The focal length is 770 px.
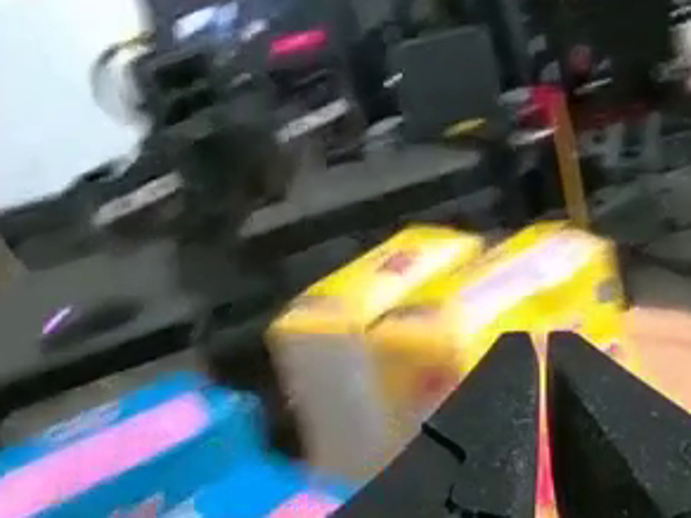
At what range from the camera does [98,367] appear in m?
1.091

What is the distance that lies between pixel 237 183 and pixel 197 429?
296 mm

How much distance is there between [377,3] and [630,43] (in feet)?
5.084

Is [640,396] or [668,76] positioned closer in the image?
[640,396]

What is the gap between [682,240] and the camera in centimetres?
331.4

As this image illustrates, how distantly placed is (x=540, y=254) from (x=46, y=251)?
364.8cm

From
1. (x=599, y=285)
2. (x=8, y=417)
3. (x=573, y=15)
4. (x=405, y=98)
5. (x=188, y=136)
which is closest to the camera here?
(x=599, y=285)

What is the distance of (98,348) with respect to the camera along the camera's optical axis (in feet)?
3.564

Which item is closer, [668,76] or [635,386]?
[635,386]

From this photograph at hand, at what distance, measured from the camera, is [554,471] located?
94 mm

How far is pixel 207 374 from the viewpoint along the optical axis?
716 millimetres

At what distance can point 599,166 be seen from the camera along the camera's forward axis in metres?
3.659

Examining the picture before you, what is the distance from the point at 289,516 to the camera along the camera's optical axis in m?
0.144

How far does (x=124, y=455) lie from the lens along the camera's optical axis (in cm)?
19.9

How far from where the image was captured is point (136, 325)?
44.11 inches

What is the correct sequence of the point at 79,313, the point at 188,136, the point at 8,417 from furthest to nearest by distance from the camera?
the point at 79,313 → the point at 8,417 → the point at 188,136

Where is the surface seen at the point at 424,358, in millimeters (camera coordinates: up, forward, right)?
(-28, 214, 23)

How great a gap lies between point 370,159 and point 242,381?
0.801 meters

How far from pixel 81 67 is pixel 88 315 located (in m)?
2.558

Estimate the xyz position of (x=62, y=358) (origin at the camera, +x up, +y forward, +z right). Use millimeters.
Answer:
(-130, 1092, -365)

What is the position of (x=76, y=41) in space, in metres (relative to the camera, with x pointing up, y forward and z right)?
(0.937, 3.476, -1.127)

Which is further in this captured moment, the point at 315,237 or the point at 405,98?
the point at 405,98

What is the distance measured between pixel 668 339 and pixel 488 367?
0.371 metres
